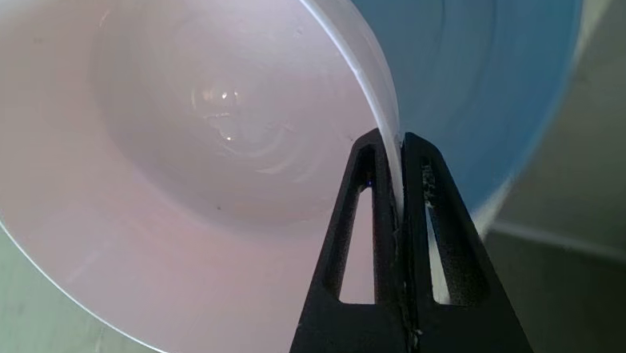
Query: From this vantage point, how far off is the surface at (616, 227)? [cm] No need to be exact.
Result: 55 centimeters
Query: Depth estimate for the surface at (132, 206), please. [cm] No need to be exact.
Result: 19 centimeters
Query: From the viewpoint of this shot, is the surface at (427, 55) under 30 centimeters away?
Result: yes
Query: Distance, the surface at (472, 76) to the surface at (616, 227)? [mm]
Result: 439 millimeters
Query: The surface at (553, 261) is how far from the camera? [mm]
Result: 529 millimeters
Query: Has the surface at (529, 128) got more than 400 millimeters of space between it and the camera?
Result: no
